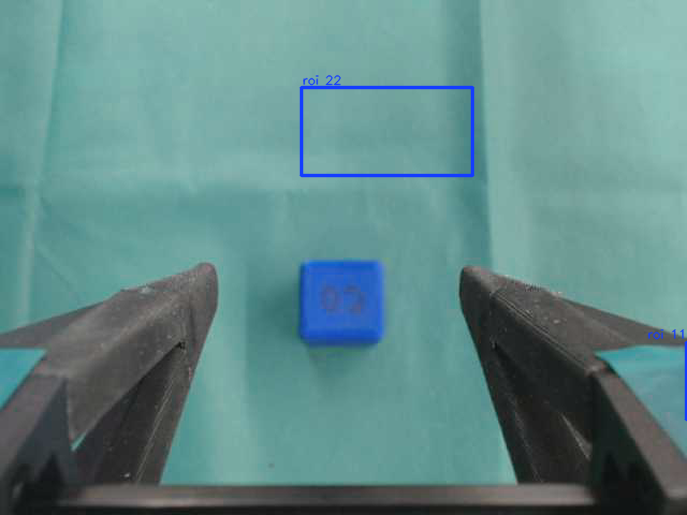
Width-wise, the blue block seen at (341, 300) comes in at 0.04 m.
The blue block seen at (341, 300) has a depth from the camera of 0.32 m.
